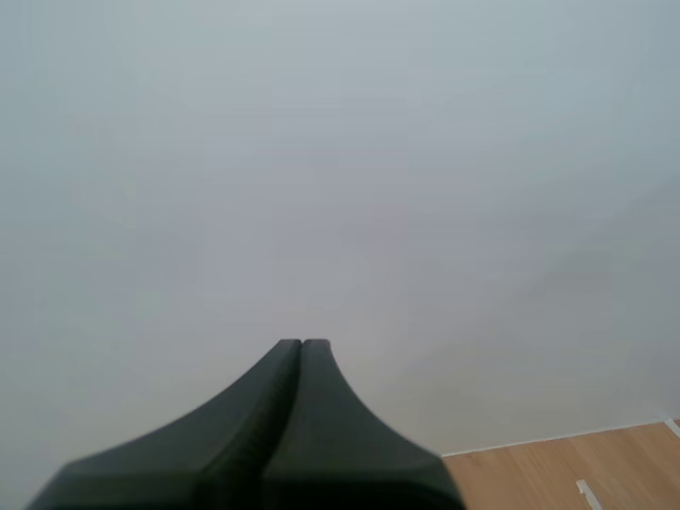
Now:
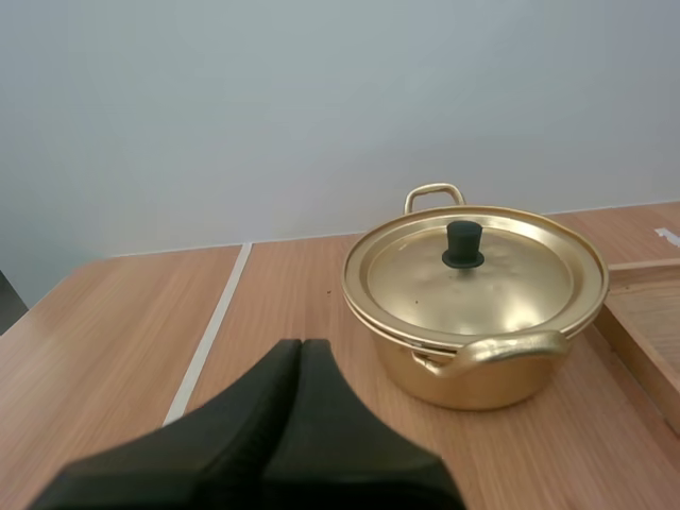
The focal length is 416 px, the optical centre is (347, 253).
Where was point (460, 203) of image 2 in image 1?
out of view
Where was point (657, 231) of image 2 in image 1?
[578, 484]
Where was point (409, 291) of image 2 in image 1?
out of view
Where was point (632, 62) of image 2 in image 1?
[552, 352]
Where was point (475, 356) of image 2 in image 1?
out of view
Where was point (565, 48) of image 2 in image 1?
[499, 348]
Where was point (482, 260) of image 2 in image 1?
out of view
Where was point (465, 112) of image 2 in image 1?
[416, 392]
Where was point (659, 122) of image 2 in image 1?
[575, 386]
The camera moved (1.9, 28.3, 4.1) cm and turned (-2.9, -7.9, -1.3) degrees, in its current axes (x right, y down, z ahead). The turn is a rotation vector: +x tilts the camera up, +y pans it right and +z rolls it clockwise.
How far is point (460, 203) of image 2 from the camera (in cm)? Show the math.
Match in image 1: out of view, so can't triangulate
Depth by eye ~ 35.6 cm
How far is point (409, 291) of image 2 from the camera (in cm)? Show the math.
Match in image 1: out of view, so can't triangulate
Depth by eye ~ 26.1 cm
